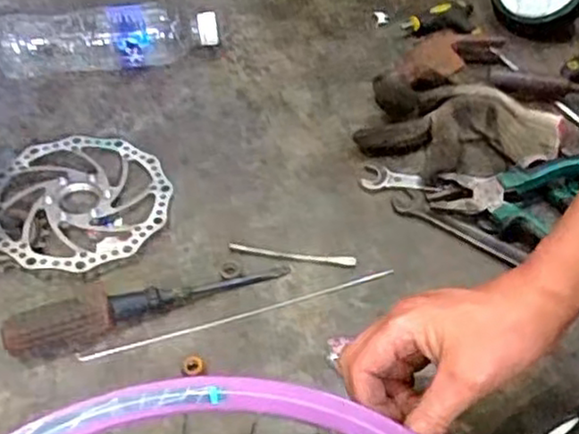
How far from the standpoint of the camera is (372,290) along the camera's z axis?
56.8 centimetres

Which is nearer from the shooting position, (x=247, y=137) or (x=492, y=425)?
(x=492, y=425)

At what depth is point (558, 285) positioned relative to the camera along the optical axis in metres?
0.400

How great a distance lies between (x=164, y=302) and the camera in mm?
555

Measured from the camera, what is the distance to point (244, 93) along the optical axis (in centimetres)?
71.0

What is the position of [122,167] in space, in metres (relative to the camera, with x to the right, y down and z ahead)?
(-0.150, -0.045, 0.644)

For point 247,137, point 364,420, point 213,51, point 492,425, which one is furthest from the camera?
point 213,51

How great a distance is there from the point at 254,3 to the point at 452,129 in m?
0.304

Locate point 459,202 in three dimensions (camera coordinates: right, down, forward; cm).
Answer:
(14.7, -1.3, 59.9)

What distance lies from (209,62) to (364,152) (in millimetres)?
202

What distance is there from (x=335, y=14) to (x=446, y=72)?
0.572 ft

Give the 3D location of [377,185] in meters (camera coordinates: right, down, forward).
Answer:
(0.080, -0.029, 0.634)

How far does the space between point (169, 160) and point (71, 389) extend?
0.734ft

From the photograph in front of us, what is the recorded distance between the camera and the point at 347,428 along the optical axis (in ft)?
1.355

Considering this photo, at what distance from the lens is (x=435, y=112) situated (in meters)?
0.641

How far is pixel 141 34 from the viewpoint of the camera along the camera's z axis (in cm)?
70.5

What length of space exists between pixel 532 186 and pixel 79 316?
385 mm

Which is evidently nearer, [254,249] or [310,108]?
[254,249]

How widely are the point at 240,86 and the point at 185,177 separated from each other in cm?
13.2

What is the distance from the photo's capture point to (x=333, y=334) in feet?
1.797

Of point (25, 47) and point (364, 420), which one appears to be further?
point (25, 47)

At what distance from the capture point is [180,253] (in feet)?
1.949

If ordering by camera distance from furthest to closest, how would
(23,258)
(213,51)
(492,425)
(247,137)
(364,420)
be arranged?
(213,51), (247,137), (23,258), (492,425), (364,420)
